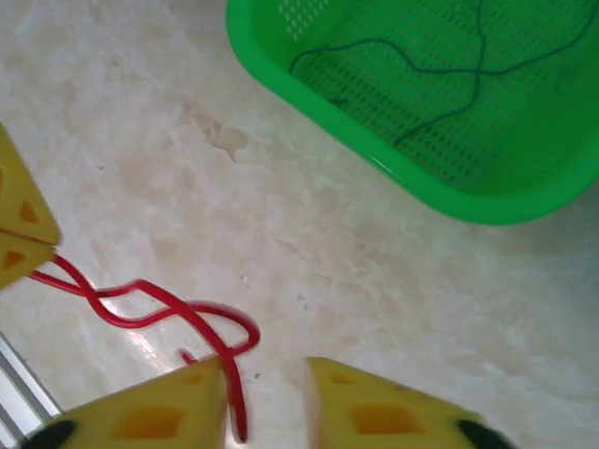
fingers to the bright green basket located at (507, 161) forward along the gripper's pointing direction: 240 millimetres
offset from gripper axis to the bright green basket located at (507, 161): Right by 191 millimetres, down by 24 millimetres
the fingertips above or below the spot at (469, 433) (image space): Above
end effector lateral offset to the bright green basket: Right by 191 millimetres
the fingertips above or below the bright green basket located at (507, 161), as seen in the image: Below
